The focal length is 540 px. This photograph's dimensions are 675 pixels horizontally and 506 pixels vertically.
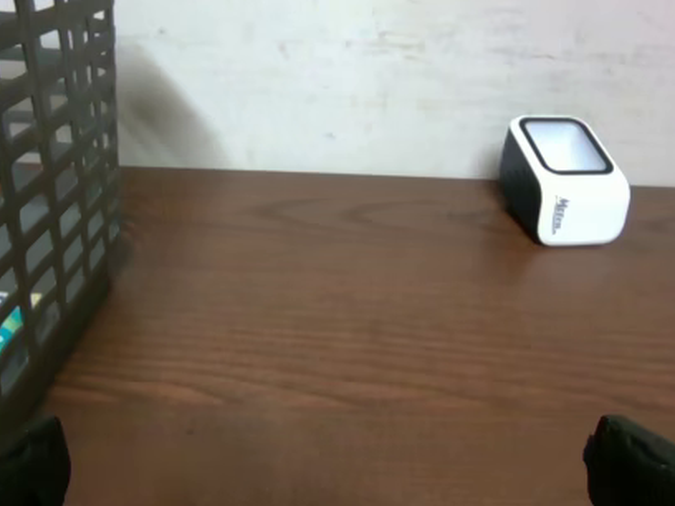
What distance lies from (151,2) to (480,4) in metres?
0.325

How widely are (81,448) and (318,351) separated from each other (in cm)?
14.9

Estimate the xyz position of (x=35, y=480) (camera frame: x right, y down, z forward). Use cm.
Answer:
(-5.0, 3.7, 8.6)

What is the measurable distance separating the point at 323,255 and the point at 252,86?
0.225m

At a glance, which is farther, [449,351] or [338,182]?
[338,182]

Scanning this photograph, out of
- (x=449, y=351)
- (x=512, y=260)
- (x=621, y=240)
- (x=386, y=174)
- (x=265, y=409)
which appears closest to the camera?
(x=265, y=409)

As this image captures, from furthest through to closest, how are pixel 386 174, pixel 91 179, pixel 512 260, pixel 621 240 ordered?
pixel 386 174 > pixel 621 240 > pixel 512 260 > pixel 91 179

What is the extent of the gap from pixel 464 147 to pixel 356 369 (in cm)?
36.0

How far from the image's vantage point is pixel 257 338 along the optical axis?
36.1 centimetres

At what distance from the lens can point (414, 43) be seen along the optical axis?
55.5 cm

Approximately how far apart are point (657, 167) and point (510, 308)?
36.3 cm

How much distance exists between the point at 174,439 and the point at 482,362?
0.198m

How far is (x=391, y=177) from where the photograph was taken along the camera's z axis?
0.605 m

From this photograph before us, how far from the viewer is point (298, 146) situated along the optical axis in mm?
609

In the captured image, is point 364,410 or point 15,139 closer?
point 15,139

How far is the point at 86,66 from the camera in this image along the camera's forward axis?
0.307 m

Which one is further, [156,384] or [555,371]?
[555,371]

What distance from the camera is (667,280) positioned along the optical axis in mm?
463

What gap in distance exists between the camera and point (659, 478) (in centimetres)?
7.4

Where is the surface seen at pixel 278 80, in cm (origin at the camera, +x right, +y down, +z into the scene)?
(-6.3, -18.3, 56.8)

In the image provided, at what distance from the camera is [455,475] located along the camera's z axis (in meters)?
0.280

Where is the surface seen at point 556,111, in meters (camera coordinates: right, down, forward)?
(0.241, -0.156, 0.598)

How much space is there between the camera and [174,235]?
467 mm
